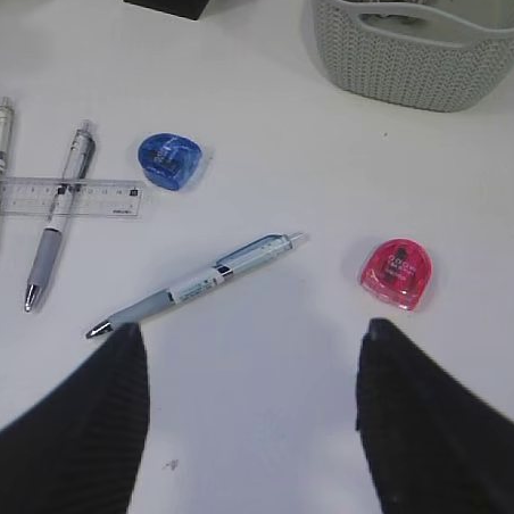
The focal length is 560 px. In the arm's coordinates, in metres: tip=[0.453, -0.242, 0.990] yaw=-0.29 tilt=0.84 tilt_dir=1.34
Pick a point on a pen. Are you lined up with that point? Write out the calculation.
Pen: at (195, 284)
Where the gripper would land if lowered straight down: (266, 416)
Gap right in the image ≈ -0.043 m
Gap up in the image ≈ 0.078 m
Image right, in the arm's axes = (cos(yaw), sin(yaw)) = (cos(-0.29), sin(-0.29)) = (0.958, -0.286)
Image up, in the arm's axes = (-sin(yaw), cos(yaw)) = (0.286, 0.958)
Move = gap right * image right + gap up * image up = -0.043 * (0.958, -0.286) + 0.078 * (0.286, 0.958) = (-0.019, 0.087) m
Goal = tip + move = (0.453, -0.242) + (-0.019, 0.087) = (0.434, -0.155) m
Distance to move = sqrt((-0.019)^2 + 0.087^2) = 0.089 m
Lined up (within 0.02 m)? 0.089 >= 0.02, so no
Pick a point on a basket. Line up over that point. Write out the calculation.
Basket: at (423, 54)
Where the gripper would land if lowered straight down: (266, 416)
Gap right in the image ≈ 0.104 m
Gap up in the image ≈ 0.212 m
Image right, in the arm's axes = (cos(yaw), sin(yaw)) = (cos(-0.29), sin(-0.29)) = (0.958, -0.286)
Image up, in the arm's axes = (-sin(yaw), cos(yaw)) = (0.286, 0.958)
Move = gap right * image right + gap up * image up = 0.104 * (0.958, -0.286) + 0.212 * (0.286, 0.958) = (0.160, 0.173) m
Goal = tip + move = (0.453, -0.242) + (0.160, 0.173) = (0.613, -0.069) m
Distance to move = sqrt(0.160^2 + 0.173^2) = 0.236 m
Lined up to begin with (within 0.02 m)? 0.236 >= 0.02, so no
